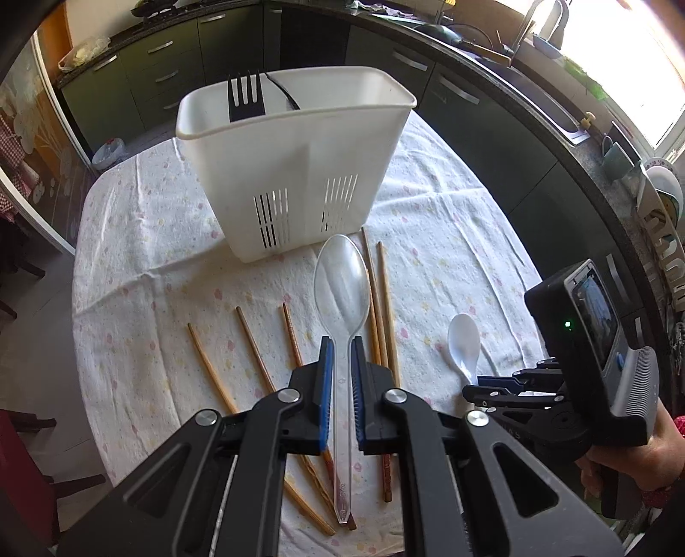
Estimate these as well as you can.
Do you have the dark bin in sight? no
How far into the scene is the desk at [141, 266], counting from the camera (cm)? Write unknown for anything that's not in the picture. 23.0 centimeters
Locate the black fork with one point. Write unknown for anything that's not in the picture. [245, 99]
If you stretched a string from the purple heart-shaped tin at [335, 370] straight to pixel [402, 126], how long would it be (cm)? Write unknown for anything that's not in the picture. unknown
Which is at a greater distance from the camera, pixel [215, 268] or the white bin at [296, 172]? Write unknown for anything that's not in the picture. pixel [215, 268]
